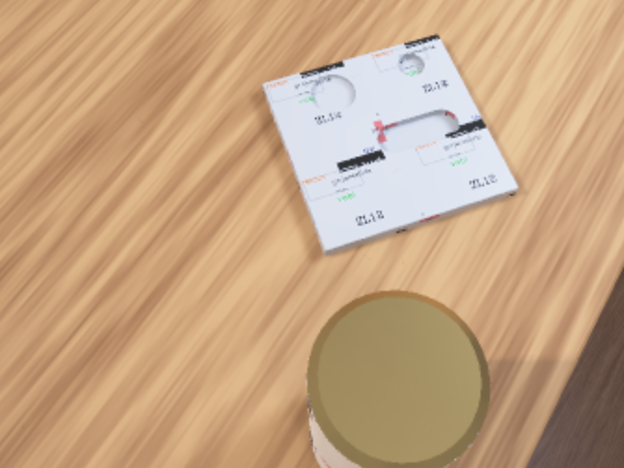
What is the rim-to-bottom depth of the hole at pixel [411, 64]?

~0.005 m

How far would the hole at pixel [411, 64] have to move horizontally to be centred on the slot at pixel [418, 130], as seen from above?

~0.048 m

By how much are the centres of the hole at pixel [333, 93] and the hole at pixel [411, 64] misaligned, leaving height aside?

~0.053 m

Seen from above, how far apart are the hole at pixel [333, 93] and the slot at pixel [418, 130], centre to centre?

~0.057 m

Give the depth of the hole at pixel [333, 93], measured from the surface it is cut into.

~0.003 m

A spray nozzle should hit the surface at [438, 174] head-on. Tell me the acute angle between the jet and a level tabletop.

~90 degrees

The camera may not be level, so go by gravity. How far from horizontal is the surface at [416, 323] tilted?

~0 degrees

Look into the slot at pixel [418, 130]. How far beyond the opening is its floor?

~0.006 m

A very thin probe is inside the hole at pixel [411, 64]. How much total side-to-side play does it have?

~0.017 m

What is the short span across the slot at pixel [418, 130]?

~0.020 m

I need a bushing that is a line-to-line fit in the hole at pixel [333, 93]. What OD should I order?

~0.028 m

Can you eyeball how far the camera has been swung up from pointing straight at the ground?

~23 degrees

